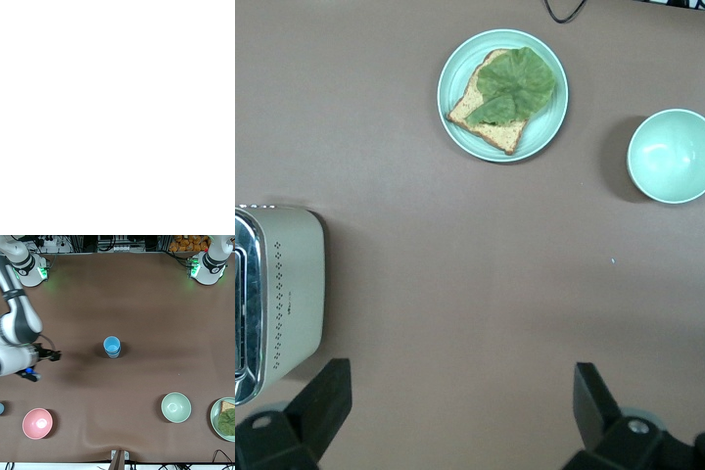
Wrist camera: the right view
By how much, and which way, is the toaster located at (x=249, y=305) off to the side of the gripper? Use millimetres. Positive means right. -277
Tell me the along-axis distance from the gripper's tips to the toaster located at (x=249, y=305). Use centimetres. 29
